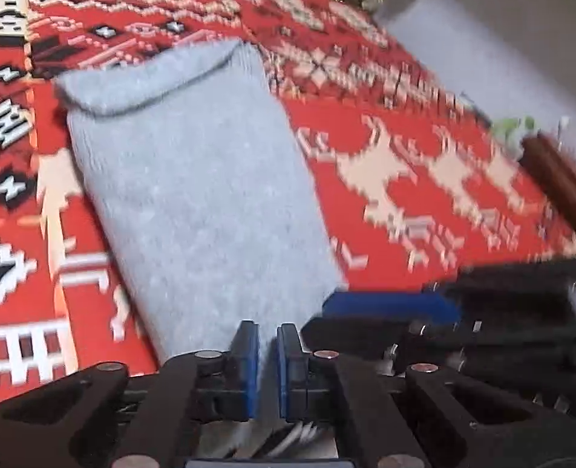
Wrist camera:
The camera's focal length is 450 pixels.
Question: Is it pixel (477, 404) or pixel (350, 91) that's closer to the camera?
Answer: pixel (477, 404)

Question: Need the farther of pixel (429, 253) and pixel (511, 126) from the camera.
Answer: pixel (511, 126)

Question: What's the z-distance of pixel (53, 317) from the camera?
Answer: 16.2 centimetres

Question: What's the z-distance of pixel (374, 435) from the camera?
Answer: 6.5 centimetres

